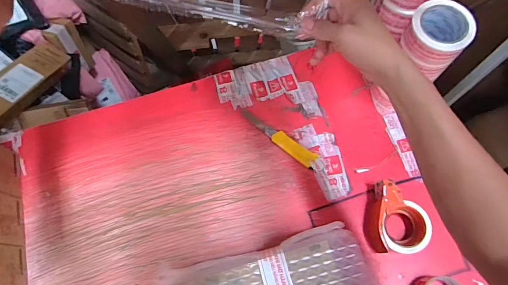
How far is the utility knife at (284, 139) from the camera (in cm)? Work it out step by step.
Opposite edges: (240, 112), (316, 164)
Real size across the view ≈ 21.0 cm
Apparent size = √((316 - 240)² + (164 - 112)²) = 92 px
Focal length ≈ 350 px
Distance = focal length · real size / apparent size = 350 · 21.0 / 92 = 79.9 cm
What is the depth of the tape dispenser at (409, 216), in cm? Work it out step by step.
Opposite edges: (387, 180), (387, 253)
Real size across the view ≈ 15.2 cm
Apparent size = 253 - 180 = 73 px
Distance = focal length · real size / apparent size = 350 · 15.2 / 73 = 72.9 cm
